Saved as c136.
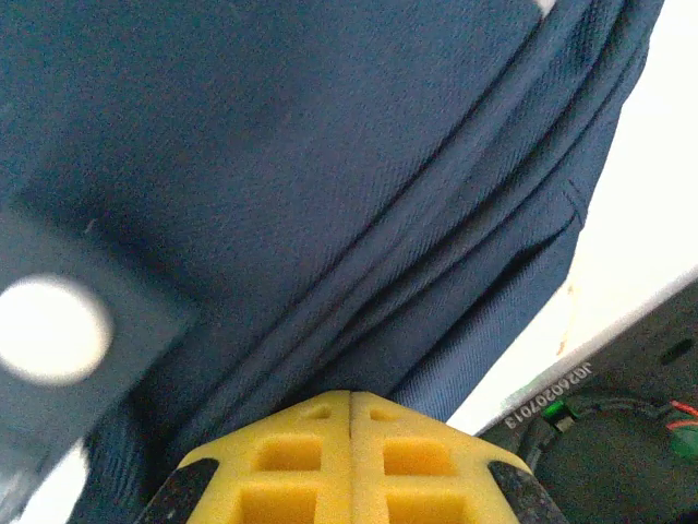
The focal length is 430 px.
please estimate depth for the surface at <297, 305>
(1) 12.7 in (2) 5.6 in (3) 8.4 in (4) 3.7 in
4
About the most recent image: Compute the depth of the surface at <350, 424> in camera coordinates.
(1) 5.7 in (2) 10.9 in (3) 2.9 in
3
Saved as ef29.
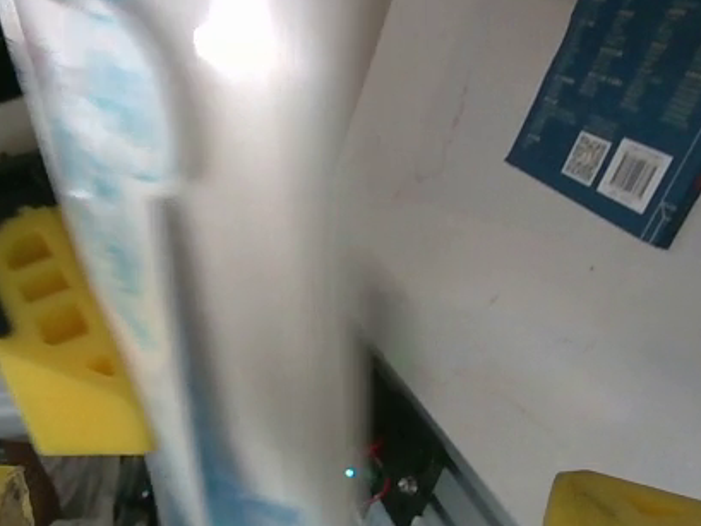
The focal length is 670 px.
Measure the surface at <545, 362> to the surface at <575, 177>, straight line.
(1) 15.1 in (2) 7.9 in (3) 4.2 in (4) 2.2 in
3
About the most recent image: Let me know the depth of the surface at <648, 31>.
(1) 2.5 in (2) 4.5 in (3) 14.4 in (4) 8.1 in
3
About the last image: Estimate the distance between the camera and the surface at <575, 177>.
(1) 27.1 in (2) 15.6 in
2
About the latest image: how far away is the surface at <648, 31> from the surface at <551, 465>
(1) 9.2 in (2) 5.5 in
1
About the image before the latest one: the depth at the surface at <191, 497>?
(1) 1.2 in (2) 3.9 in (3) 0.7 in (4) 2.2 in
4
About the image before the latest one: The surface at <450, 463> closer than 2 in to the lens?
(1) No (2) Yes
1
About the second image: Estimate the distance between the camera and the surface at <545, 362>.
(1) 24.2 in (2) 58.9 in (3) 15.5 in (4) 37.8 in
3
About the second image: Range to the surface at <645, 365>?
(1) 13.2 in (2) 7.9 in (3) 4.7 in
1
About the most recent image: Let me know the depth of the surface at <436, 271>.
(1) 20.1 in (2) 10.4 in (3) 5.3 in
1
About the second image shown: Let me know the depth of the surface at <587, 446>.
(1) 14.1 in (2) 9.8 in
1
